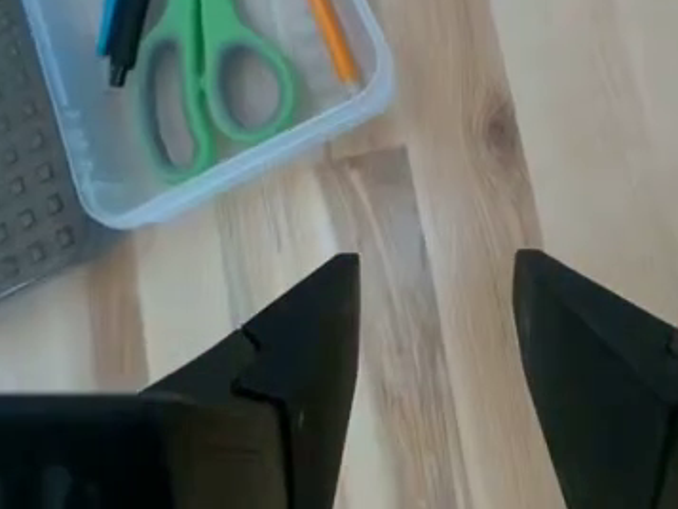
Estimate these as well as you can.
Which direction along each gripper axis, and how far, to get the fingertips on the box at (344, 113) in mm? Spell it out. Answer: Twenty-four millimetres left; two millimetres up; one hundred fourteen millimetres forward.
